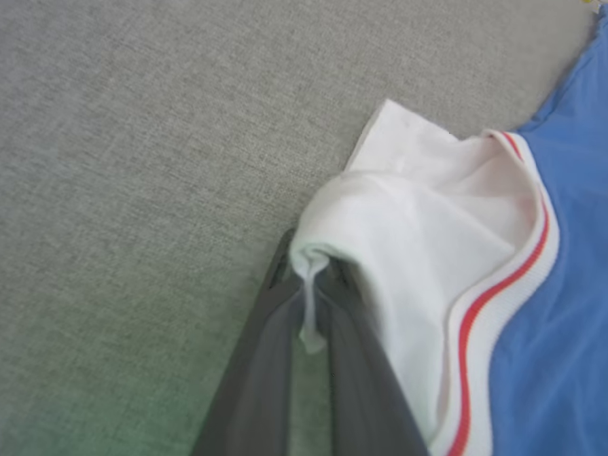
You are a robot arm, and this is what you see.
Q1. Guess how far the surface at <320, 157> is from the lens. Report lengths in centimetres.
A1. 12.1

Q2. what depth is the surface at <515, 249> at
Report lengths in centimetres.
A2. 13.0

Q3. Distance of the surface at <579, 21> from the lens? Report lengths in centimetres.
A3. 22.7

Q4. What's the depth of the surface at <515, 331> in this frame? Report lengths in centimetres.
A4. 13.0

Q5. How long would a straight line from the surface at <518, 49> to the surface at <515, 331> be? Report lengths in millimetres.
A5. 154

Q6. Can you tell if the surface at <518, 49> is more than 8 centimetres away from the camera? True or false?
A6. True.

